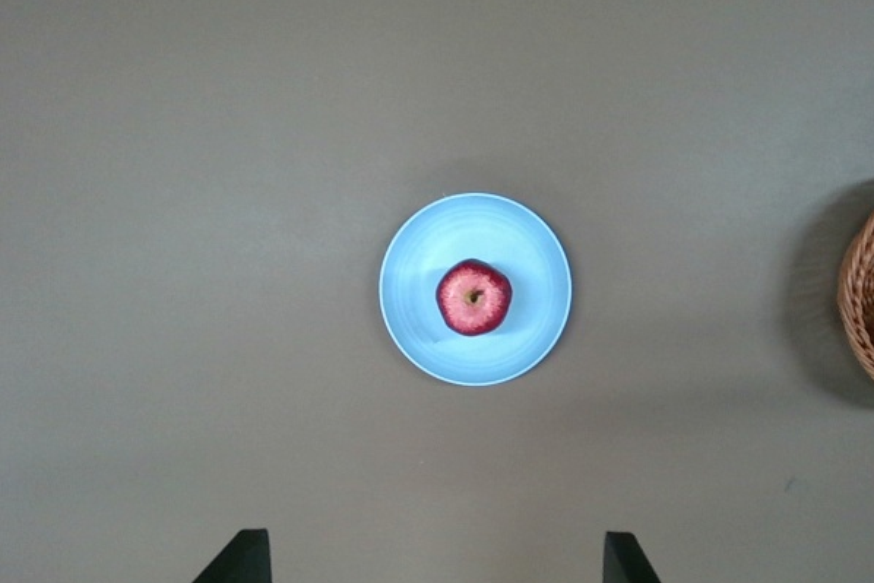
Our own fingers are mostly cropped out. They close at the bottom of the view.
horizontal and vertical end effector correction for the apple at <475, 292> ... 13 millimetres right; 84 millimetres up
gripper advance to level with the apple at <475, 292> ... 375 millimetres
